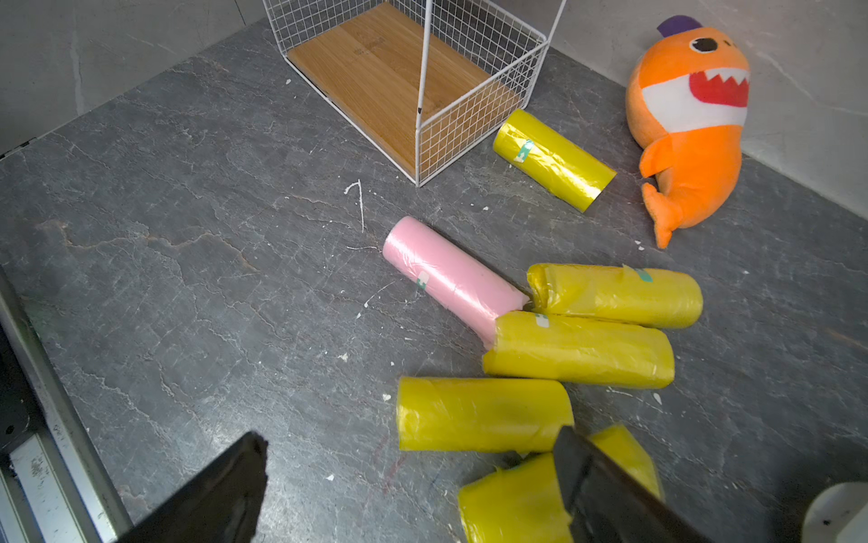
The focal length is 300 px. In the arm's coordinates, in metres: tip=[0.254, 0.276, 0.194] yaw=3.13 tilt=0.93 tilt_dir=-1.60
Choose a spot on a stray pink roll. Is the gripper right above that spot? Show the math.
Stray pink roll: pixel (468, 289)
Going straight down, the gripper lands at: (415, 440)
Offset right in the image ≈ 0.046 m
Offset up in the image ≈ 0.111 m
Image right, in the arm's axes = (cos(yaw), sin(yaw)) = (cos(3.13), sin(3.13)) = (-1.000, 0.012)
Image up, in the arm's axes = (-sin(yaw), cos(yaw)) = (-0.012, -1.000)
Move = offset right * image right + offset up * image up = 0.046 * (-1.000, 0.012) + 0.111 * (-0.012, -1.000) = (-0.047, -0.110) m
Goal = tip + move = (0.254, 0.276) + (-0.047, -0.110) = (0.207, 0.166) m
Length of the move = sqrt((-0.047)^2 + (-0.110)^2) = 0.120 m
Lined up (within 0.02 m)? 0.120 >= 0.02, so no
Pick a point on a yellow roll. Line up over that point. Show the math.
Yellow roll: pixel (486, 415)
Going straight down, the gripper lands at: (415, 440)
Offset right in the image ≈ 0.053 m
Offset up in the image ≈ 0.016 m
Image right, in the arm's axes = (cos(yaw), sin(yaw)) = (cos(3.13), sin(3.13)) = (-1.000, 0.012)
Image up, in the arm's axes = (-sin(yaw), cos(yaw)) = (-0.012, -1.000)
Move = offset right * image right + offset up * image up = 0.053 * (-1.000, 0.012) + 0.016 * (-0.012, -1.000) = (-0.053, -0.015) m
Goal = tip + move = (0.254, 0.276) + (-0.053, -0.015) = (0.201, 0.261) m
Length of the move = sqrt((-0.053)^2 + (-0.015)^2) = 0.055 m
Lined up already (within 0.02 m)? 0.055 >= 0.02, so no
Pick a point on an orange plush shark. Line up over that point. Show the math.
Orange plush shark: pixel (688, 87)
Going straight down, the gripper lands at: (415, 440)
Offset right in the image ≈ 0.276 m
Offset up in the image ≈ 0.301 m
Image right, in the arm's axes = (cos(yaw), sin(yaw)) = (cos(3.13), sin(3.13)) = (-1.000, 0.012)
Image up, in the arm's axes = (-sin(yaw), cos(yaw)) = (-0.012, -1.000)
Move = offset right * image right + offset up * image up = 0.276 * (-1.000, 0.012) + 0.301 * (-0.012, -1.000) = (-0.280, -0.298) m
Goal = tip + move = (0.254, 0.276) + (-0.280, -0.298) = (-0.026, -0.022) m
Length of the move = sqrt((-0.280)^2 + (-0.298)^2) = 0.409 m
Lined up already (within 0.02 m)? 0.409 >= 0.02, so no
